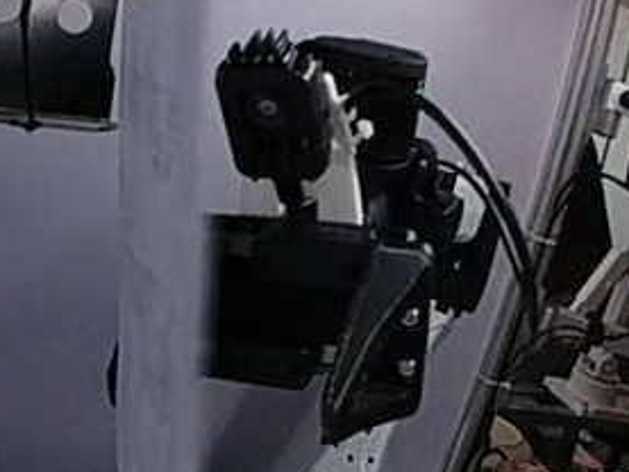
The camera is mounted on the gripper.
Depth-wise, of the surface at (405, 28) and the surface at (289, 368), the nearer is the surface at (289, 368).
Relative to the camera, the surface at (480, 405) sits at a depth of 92.8 cm.
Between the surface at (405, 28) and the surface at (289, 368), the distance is 55.6 cm.
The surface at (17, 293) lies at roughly 76.2 cm from the camera.
